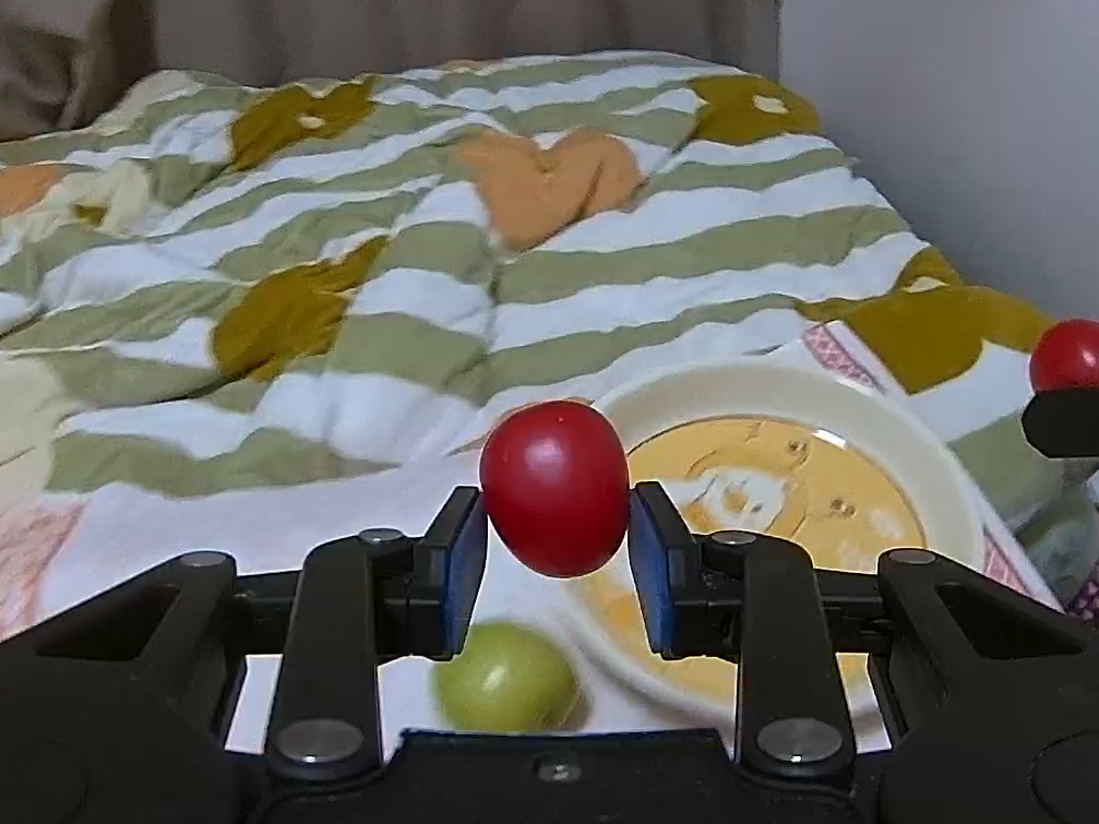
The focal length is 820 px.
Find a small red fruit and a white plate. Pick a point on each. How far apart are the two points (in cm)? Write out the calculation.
Small red fruit: pixel (550, 464), depth ≈ 14.6 cm
White plate: pixel (835, 409), depth ≈ 40.3 cm
Difference in the image plane ≈ 14.5 cm
Depth difference = 40.3 − 14.6 = 25.7 cm
Straight-line distance = √(difference in the image plane² + depth difference²) = √(14.5² + 25.7²) = 29.5 cm
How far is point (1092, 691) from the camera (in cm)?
5.9
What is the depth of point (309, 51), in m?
1.342
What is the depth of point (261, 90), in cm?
121.5
